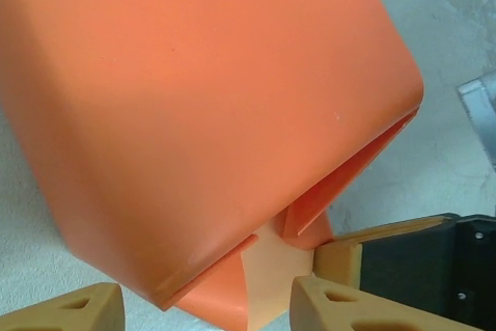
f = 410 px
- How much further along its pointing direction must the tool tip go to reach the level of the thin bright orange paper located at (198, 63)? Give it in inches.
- 1.9 inches.
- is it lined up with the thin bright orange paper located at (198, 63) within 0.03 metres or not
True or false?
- False.
